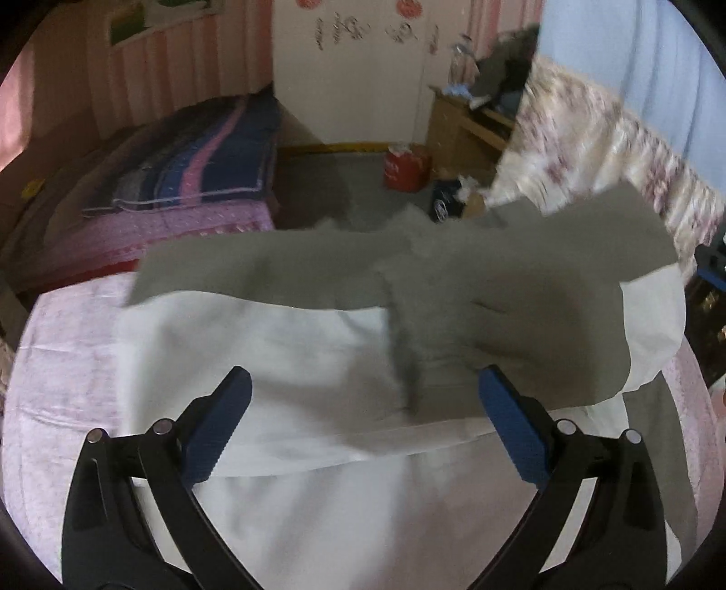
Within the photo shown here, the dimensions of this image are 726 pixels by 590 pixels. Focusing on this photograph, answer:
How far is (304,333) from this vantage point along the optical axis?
0.601 feet

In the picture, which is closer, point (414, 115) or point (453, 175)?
point (453, 175)

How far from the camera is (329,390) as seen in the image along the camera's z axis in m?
0.156

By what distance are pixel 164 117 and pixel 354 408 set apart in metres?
2.870

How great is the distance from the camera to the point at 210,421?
7.0cm

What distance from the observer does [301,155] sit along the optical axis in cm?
212.6

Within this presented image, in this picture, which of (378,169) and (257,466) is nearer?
(257,466)

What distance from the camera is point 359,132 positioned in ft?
6.946

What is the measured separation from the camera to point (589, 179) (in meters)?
0.268

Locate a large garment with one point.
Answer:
(476,290)

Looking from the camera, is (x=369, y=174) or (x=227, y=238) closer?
(x=227, y=238)

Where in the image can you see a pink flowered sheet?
(59,363)

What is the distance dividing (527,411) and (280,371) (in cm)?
13.4

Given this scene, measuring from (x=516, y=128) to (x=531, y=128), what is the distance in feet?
0.078

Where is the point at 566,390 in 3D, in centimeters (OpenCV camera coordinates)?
(12.7, 6.2, 13.2)

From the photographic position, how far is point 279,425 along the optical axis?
0.126m

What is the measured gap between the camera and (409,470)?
13.7cm

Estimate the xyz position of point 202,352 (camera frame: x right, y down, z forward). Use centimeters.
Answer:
(-9.7, 3.7, 14.7)

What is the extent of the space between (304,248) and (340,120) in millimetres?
2256
